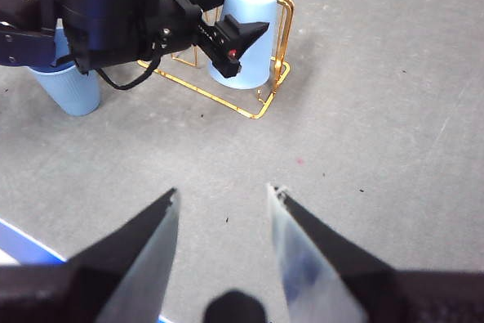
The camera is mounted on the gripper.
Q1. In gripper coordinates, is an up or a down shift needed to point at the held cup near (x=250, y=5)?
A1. up

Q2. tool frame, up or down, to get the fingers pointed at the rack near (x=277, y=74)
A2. down

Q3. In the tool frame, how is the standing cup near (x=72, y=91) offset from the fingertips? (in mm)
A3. left: 207 millimetres / down: 62 millimetres / forward: 355 millimetres

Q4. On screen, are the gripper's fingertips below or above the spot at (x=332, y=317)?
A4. above

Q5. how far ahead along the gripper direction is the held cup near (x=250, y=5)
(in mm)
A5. about 256 millimetres

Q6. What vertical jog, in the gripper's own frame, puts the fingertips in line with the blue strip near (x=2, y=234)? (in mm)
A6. down: 212 millimetres

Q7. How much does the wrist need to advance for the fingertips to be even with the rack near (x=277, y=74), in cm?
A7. about 42.2 centimetres

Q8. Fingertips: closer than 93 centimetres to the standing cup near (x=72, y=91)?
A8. yes

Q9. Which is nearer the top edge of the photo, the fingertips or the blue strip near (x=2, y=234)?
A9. the fingertips

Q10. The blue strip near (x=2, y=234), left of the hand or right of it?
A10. left

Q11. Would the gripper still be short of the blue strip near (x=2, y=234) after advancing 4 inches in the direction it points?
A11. yes

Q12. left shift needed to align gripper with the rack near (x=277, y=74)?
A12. no

